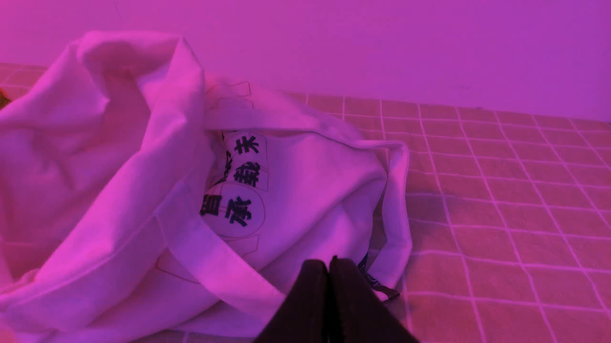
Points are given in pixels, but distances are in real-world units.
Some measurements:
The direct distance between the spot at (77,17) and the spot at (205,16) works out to 158 millimeters.
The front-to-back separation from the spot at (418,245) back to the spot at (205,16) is 150 millimeters.
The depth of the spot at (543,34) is 499 millimeters.
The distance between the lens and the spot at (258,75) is 560 millimeters.
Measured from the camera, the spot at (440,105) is 569 millimeters away.
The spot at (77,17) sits 527 millimeters from the camera.
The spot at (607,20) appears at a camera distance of 482 millimeters.
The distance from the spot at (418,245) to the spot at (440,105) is 268 millimeters.
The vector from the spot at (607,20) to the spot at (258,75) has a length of 409 millimeters.
